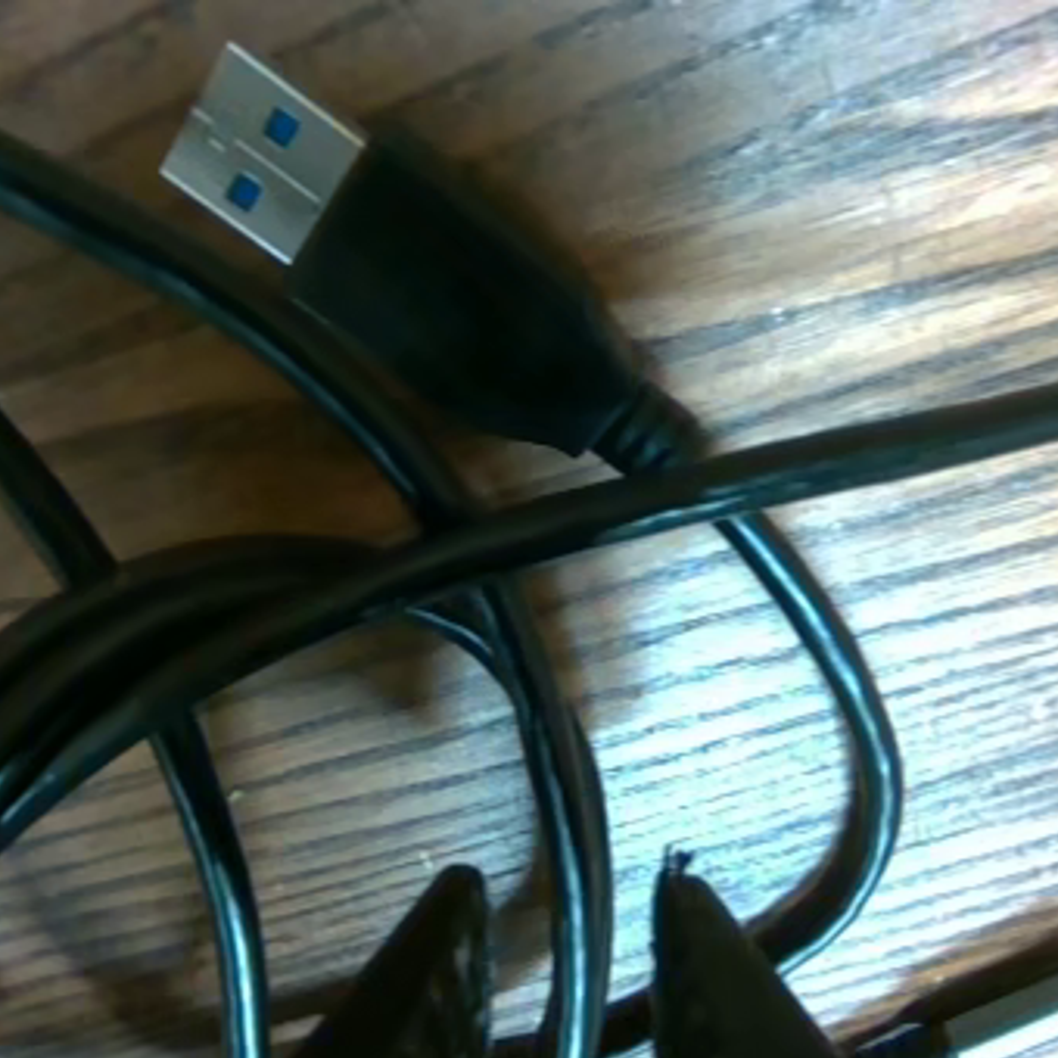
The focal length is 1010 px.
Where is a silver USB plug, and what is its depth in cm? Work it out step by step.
Position in the image: (266, 150)
Edges: (216, 214), (303, 93)
Size in pixels = sqrt((303 - 216)^2 + (214 - 93)^2) = 149 px
Real size: about 1.2 cm
Depth = focal length * real size / size in pixels = 1010 * 1.2 / 149 = 8.1 cm
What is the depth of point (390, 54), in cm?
8.1
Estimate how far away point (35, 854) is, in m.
0.11
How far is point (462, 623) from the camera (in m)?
0.10
